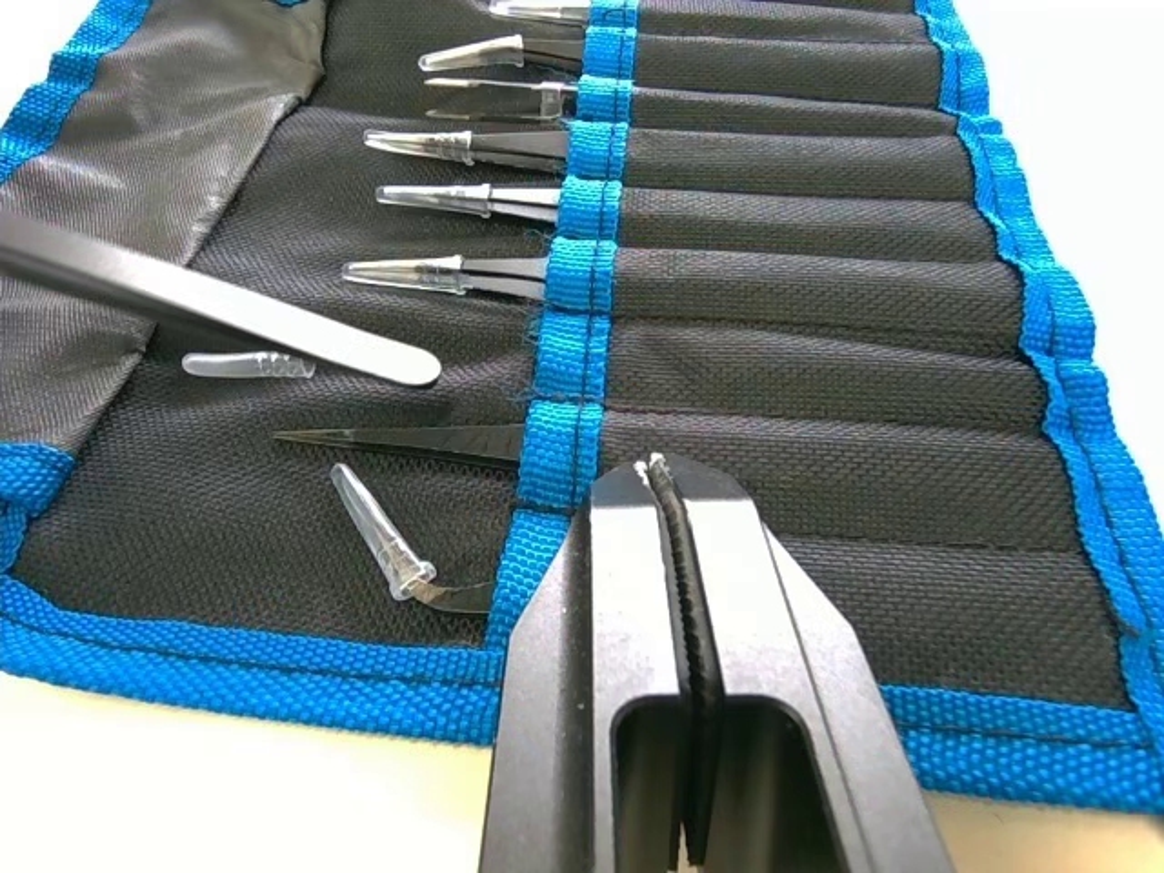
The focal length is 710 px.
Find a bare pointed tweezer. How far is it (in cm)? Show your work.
Pixel: (535, 204)
Edges: (377, 196), (556, 205)
Size in the image = √((556 − 377)² + (205 − 196)²) = 179 px
Real size ≈ 3.6 cm
Depth = focal length × real size ÷ size in the image = 710 × 3.6 ÷ 179 = 14.3 cm
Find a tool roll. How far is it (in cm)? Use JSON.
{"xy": [810, 295], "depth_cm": 13.0}
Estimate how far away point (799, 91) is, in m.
0.174
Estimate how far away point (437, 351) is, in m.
0.121
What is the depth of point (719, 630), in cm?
6.1
